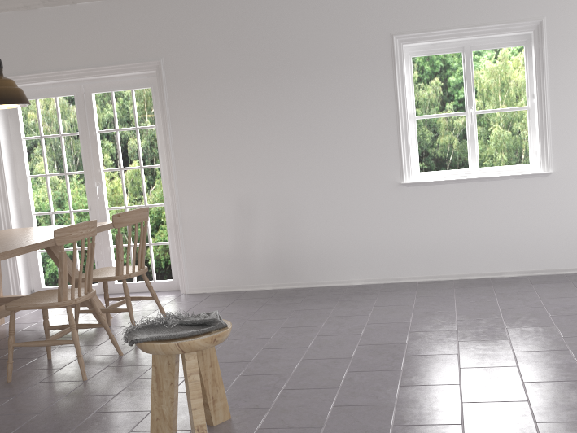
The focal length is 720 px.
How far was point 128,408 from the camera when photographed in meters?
3.70

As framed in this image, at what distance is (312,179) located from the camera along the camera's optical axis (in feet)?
20.5

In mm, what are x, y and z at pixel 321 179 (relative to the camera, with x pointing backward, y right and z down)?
(-6227, 282, -319)

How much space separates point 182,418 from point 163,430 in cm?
20

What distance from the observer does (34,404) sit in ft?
12.9

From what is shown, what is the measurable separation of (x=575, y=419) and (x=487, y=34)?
373 centimetres

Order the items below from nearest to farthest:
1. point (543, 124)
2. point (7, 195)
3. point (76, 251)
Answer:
point (76, 251)
point (543, 124)
point (7, 195)

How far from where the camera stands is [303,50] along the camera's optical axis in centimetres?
613

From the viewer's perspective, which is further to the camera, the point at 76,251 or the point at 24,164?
the point at 24,164

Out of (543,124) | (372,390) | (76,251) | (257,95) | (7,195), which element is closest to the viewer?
(372,390)

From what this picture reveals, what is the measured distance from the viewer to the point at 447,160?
619 cm

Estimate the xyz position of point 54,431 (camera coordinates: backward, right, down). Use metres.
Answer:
(-3.48, -1.10, 1.02)

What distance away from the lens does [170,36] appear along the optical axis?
637 cm

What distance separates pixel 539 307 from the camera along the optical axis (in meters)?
4.87

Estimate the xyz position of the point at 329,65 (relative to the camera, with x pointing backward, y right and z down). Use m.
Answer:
(-6.10, 0.35, -1.27)

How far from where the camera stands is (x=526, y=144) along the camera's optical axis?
6.03m

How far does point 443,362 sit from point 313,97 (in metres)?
2.97

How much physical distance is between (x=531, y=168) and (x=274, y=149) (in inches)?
86.9

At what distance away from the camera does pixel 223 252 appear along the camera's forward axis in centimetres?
649

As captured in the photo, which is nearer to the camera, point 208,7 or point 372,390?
point 372,390

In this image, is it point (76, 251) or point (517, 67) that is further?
point (517, 67)

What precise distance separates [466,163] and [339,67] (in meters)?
1.36

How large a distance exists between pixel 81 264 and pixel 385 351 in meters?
1.88
